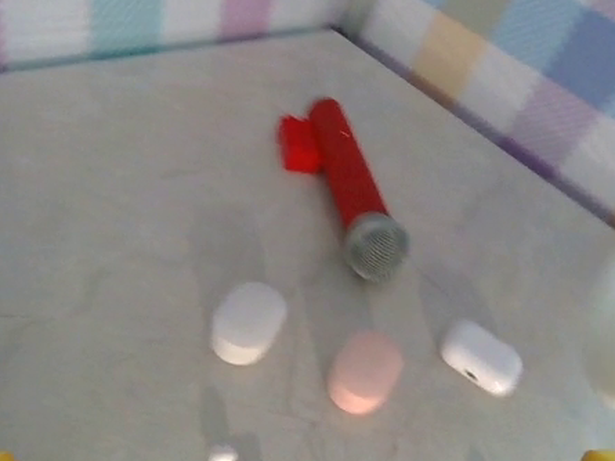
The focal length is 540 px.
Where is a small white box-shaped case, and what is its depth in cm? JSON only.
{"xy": [487, 360], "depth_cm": 39.2}
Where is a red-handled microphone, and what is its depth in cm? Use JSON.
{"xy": [376, 241], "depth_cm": 41.8}
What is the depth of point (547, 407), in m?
0.405
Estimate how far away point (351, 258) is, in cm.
42.8
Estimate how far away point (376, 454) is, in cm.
33.7
